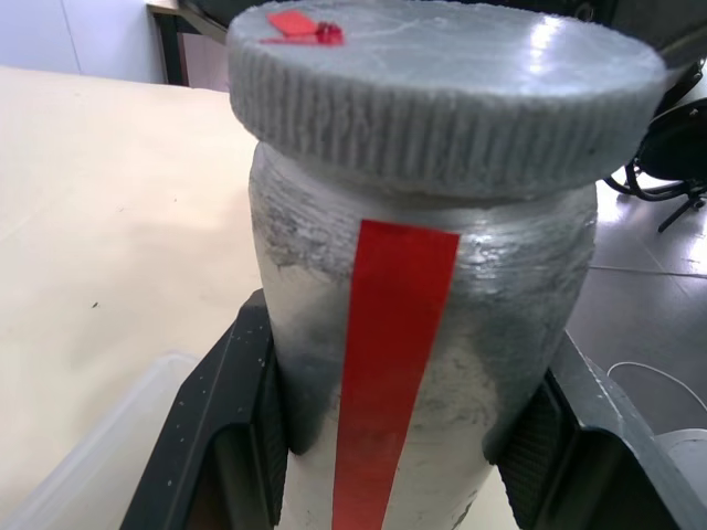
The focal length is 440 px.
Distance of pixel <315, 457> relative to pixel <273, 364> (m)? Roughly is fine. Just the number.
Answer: 0.02
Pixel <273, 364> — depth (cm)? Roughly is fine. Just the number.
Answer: 7
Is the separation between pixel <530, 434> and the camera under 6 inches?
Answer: yes
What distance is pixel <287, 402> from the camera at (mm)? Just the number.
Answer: 70
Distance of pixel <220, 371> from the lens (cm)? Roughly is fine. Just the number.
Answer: 6
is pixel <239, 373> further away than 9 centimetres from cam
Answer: no
